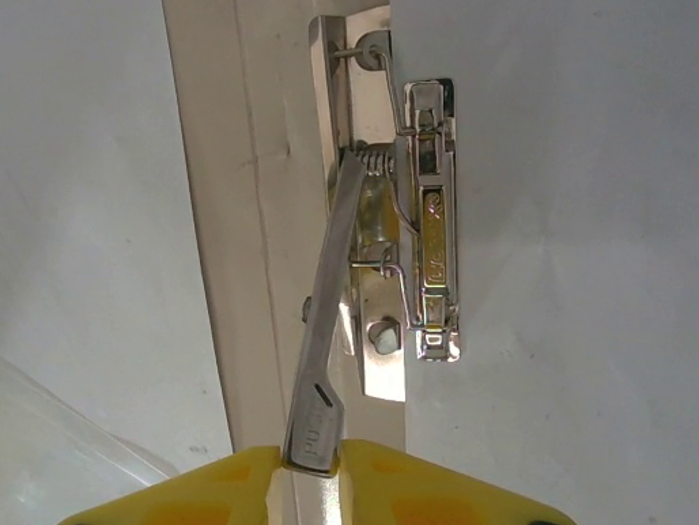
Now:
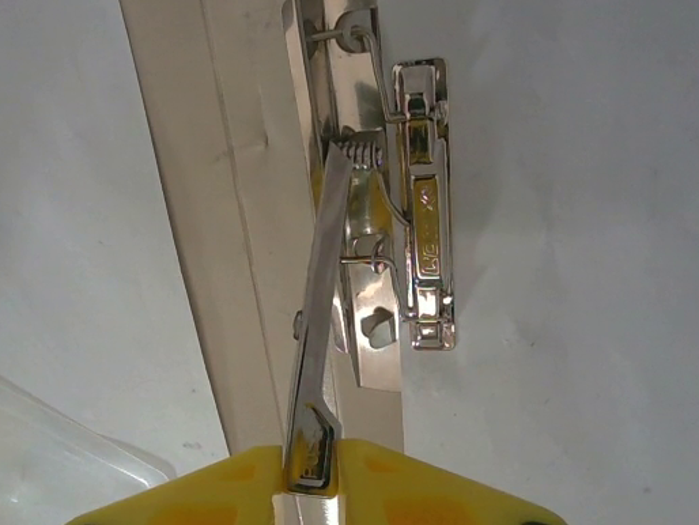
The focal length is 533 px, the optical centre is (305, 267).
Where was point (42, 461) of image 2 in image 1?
[54, 460]
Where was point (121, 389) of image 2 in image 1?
[136, 388]
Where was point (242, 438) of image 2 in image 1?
[248, 443]
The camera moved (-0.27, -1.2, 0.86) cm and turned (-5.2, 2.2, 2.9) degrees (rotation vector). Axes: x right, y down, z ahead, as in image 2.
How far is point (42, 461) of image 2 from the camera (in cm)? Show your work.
Match in image 1: (54, 460)
Lens distortion: small
Corrected for the turn = (54, 460) rotated by (5.2, -2.2, -2.9) degrees = (45, 423)
Parallax in y = 423 - 461 = -38 px
Pixels from centre = 423 - 267 = 156 px
Depth = (focal length * move down - pixels from centre * move ahead) / parallax = (533 * (-1.2) - 156 * 0.86) / (-38) = (-639.6 - 134.16) / (-38) = -773.76 / (-38) = 20.4 cm
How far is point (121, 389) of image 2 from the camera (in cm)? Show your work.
Match in image 1: (136, 388)
Lens distortion: small
Corrected for the turn = (136, 388) rotated by (5.2, -2.2, -2.9) degrees = (121, 348)
Parallax in y = 348 - 389 = -41 px
Pixels from centre = 348 - 267 = 81 px
Depth = (focal length * move down - pixels from centre * move ahead) / parallax = (533 * (-1.2) - 81 * 0.86) / (-41) = (-639.6 - 69.66) / (-41) = -709.26 / (-41) = 17.3 cm
